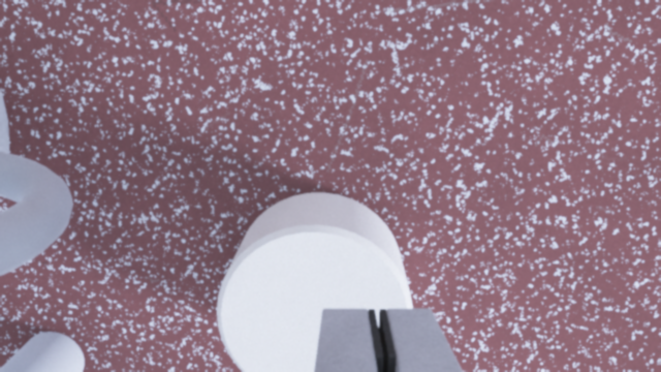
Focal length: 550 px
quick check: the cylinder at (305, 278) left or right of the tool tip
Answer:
Left, that's it.
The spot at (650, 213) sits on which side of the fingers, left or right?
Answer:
Right, judging by the image.
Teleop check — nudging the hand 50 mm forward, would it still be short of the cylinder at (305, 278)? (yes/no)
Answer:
No
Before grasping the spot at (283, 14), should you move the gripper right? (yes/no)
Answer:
No
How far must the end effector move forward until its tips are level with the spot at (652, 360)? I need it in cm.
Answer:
It's 4.9 cm.
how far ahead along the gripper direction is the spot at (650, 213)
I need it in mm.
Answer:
50 mm more.
